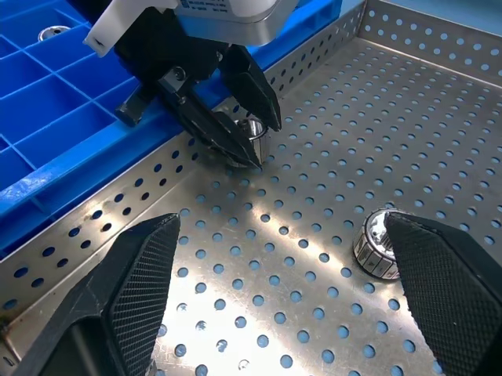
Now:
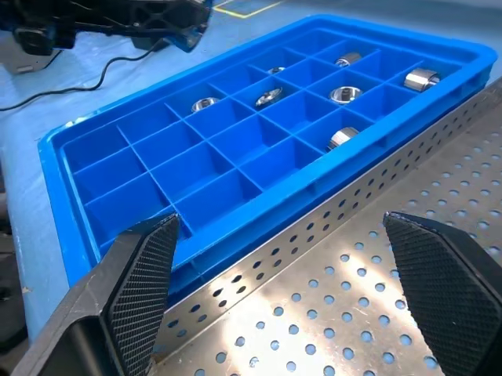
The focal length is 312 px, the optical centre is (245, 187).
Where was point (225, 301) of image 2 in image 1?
[88, 241]
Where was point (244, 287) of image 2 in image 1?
[109, 224]
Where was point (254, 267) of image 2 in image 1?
[116, 201]
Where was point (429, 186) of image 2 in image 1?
[293, 113]
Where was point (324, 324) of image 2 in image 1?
[196, 248]
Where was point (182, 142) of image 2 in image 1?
[27, 78]
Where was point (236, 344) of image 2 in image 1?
hidden
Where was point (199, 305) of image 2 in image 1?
[53, 248]
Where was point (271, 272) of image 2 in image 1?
[140, 207]
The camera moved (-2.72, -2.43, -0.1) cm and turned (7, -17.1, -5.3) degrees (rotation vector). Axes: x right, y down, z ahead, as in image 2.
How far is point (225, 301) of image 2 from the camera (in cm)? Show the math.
Same point in image 1: (88, 241)
Lens distortion: small
With the camera's turn undone = (88, 241) rotated by (-7, 17.1, 5.3) degrees = (184, 264)
Parallax in x = 184 − 225 = -41 px
Pixels from centre = 184 − 245 = -61 px
Depth = (focal length × move right − pixels from centre × move ahead) ÷ parallax = (312 × (-2.72) − (-61) × (-0.1)) ÷ (-41) = (-848.64 − 6.1) ÷ (-41) = -854.74 ÷ (-41) = 20.8 cm
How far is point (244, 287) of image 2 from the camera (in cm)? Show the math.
Same point in image 1: (109, 224)
Lens distortion: small
With the camera's turn undone = (109, 224) rotated by (-7, 17.1, 5.3) degrees = (204, 251)
Parallax in x = 204 − 244 = -40 px
Pixels from centre = 204 − 245 = -41 px
Depth = (focal length × move right − pixels from centre × move ahead) ÷ parallax = (312 × (-2.72) − (-41) × (-0.1)) ÷ (-40) = (-848.64 − 4.1) ÷ (-40) = -852.74 ÷ (-40) = 21.3 cm
